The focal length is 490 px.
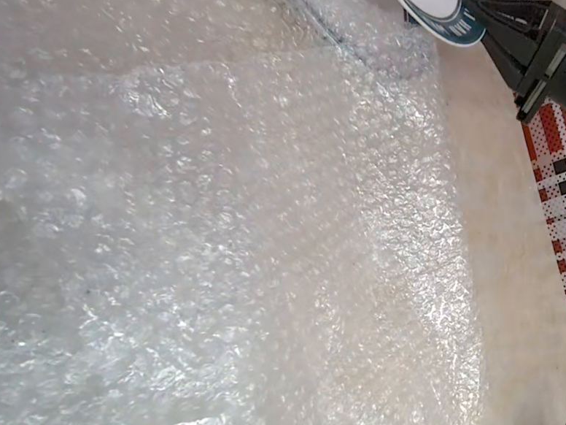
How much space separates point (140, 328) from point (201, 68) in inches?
5.89

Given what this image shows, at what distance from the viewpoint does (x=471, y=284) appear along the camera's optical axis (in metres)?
0.47

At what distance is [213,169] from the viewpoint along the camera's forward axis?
0.32m

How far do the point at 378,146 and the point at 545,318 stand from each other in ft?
1.09

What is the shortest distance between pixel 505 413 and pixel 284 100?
0.35m

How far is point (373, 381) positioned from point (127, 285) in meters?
0.17

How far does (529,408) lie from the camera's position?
0.48 metres

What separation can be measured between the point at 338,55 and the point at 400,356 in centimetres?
23.4

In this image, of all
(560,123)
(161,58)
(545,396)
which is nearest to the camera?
(161,58)

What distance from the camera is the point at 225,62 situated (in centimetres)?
34.6

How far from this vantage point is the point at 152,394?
25.5 centimetres

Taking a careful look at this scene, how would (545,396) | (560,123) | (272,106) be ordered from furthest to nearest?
(560,123), (545,396), (272,106)

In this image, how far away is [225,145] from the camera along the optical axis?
0.33 metres

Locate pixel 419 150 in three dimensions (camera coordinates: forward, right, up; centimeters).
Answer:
(46.9, 13.0, 5.7)

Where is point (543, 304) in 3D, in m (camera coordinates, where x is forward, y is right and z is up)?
(0.573, 0.334, -0.109)

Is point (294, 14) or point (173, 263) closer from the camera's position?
point (173, 263)

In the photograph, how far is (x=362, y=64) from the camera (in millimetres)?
443

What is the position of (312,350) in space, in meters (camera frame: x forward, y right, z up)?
(0.318, 0.019, -0.082)

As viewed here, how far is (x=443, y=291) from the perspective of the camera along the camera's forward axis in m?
0.43

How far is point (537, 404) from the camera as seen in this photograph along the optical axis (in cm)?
49.3

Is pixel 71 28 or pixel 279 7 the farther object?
pixel 279 7

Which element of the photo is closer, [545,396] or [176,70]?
[176,70]

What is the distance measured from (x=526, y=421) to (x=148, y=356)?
403 millimetres
